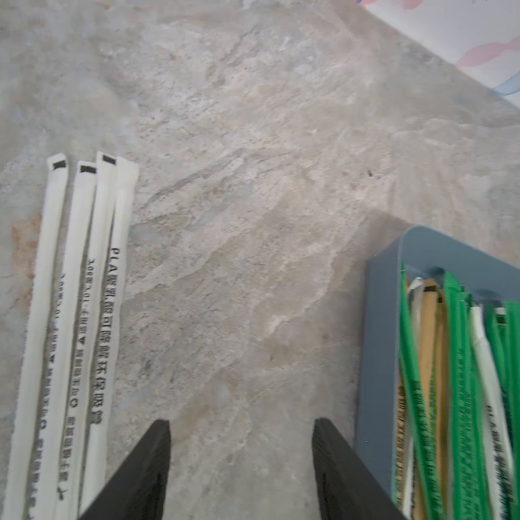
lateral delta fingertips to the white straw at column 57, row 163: left: 118 mm
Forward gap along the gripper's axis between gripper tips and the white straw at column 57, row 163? 129 mm
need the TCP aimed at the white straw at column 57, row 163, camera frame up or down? up
